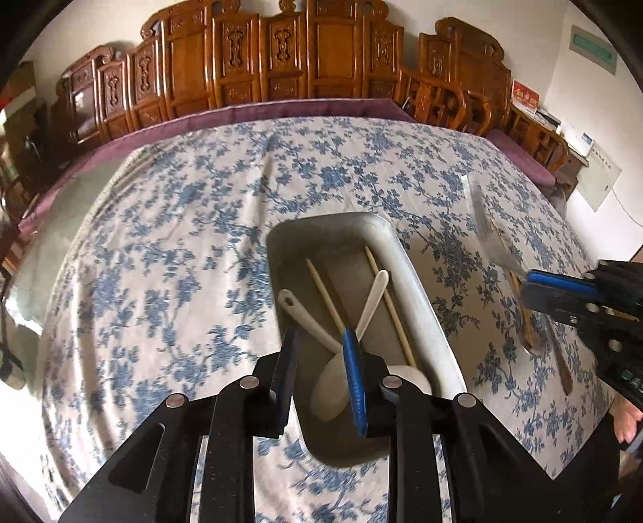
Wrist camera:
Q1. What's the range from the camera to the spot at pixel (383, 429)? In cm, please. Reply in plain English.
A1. From the viewpoint of this photo, the spot at pixel (383, 429) is 6 cm away.

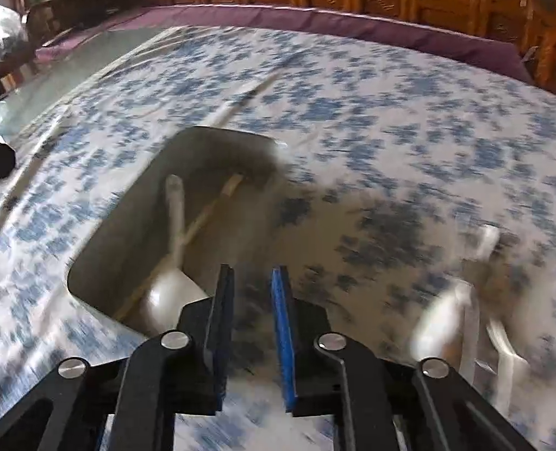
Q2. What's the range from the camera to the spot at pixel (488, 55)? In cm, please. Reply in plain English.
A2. From the viewpoint of this photo, the spot at pixel (488, 55) is 80 cm away.

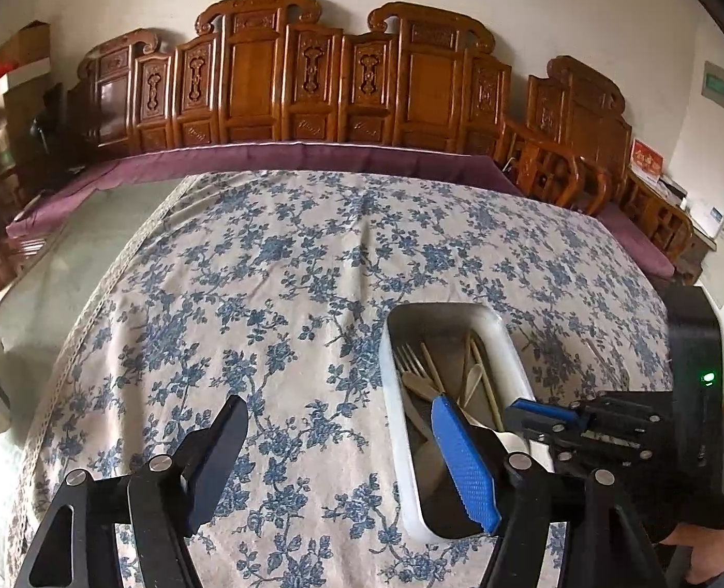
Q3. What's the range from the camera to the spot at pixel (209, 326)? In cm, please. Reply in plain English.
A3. From the viewpoint of this photo, the spot at pixel (209, 326) is 32 cm away.

